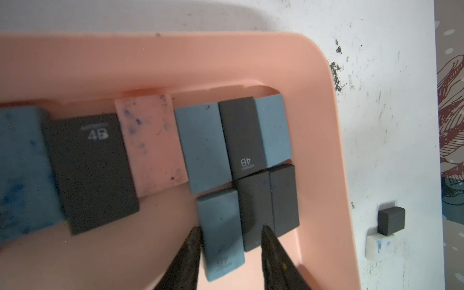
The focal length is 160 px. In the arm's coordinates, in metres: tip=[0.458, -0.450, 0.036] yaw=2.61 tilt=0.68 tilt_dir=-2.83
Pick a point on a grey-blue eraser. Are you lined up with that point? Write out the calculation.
Grey-blue eraser: at (197, 119)
Where the gripper would land if it went straight down: (230, 233)
Gap right in the image ≈ -0.019 m
Gap up in the image ≈ 0.062 m
Image right, in the arm's axes = (cos(yaw), sin(yaw)) = (cos(2.61), sin(2.61)) = (-0.862, 0.507)
Image up, in the arm's axes = (-sin(yaw), cos(yaw)) = (-0.507, -0.862)
Move = gap right · image right + gap up · image up = -0.019 · (-0.862, 0.507) + 0.062 · (-0.507, -0.862) = (-0.015, -0.063) m
Goal = tip + move = (0.458, -0.450) + (-0.015, -0.063) = (0.443, -0.513) m
Distance to move = √((-0.015)² + (-0.063)²) = 0.065 m
Lined up (within 0.02 m)? 0.065 ≥ 0.02, so no
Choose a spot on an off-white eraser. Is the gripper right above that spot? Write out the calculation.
Off-white eraser: at (379, 243)
Where the gripper would land if it went straight down: (230, 233)
Gap right in the image ≈ 0.186 m
Gap up in the image ≈ -0.054 m
Image right, in the arm's axes = (cos(yaw), sin(yaw)) = (cos(2.61), sin(2.61)) = (-0.862, 0.507)
Image up, in the arm's axes = (-sin(yaw), cos(yaw)) = (-0.507, -0.862)
Move = gap right · image right + gap up · image up = 0.186 · (-0.862, 0.507) + (-0.054) · (-0.507, -0.862) = (-0.133, 0.141) m
Goal = tip + move = (0.458, -0.450) + (-0.133, 0.141) = (0.325, -0.309) m
Distance to move = √((-0.133)² + 0.141²) = 0.194 m
Lined up (within 0.02 m)? 0.194 ≥ 0.02, so no
